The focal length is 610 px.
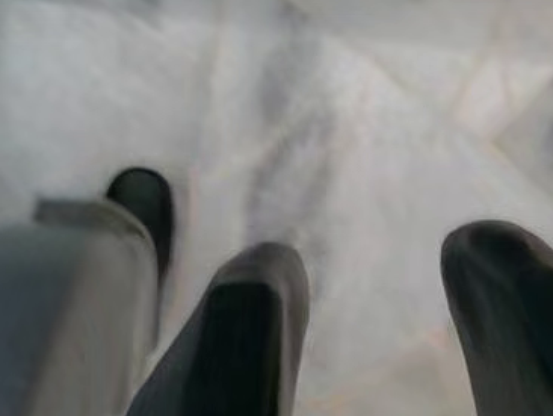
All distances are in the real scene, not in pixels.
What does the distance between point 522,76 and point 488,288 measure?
620 mm

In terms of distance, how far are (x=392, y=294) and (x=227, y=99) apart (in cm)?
26.8

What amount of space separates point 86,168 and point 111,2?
16.1 cm

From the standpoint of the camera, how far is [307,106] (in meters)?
0.620

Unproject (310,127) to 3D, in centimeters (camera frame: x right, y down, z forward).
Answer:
(3.5, -8.2, 62.3)

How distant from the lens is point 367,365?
654 mm

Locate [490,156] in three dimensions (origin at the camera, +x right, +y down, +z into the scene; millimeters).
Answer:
(227, -55, 646)

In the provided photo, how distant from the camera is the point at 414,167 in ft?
2.098

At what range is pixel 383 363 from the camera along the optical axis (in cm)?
65.6

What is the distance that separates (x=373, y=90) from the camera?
625 mm

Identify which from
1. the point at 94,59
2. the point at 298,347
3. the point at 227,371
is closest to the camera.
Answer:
the point at 227,371

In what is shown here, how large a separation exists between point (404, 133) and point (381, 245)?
119mm

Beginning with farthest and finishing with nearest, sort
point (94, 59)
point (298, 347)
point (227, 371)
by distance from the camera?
point (94, 59)
point (298, 347)
point (227, 371)

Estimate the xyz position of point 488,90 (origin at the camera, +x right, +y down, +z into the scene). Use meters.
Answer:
(0.222, -0.124, 0.637)

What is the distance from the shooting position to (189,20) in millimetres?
594

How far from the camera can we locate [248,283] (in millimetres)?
73

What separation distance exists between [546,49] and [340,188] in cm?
26.1

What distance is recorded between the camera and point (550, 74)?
64.2 centimetres

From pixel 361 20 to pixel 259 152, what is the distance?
16.7 centimetres

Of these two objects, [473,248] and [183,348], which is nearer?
[183,348]

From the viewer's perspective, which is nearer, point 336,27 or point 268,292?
point 268,292

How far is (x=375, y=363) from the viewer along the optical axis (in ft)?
2.149
